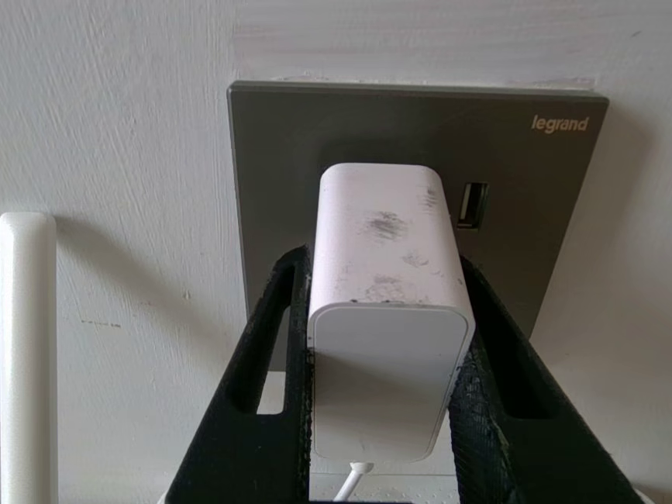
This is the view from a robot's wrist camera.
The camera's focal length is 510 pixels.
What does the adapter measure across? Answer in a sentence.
The span of the adapter from edge to edge is 3.0 centimetres.
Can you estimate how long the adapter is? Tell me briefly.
End to end, the adapter spans about 7.2 centimetres.
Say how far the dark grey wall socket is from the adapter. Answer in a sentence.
Taking depth into account, the dark grey wall socket and the adapter are 6.3 centimetres apart.
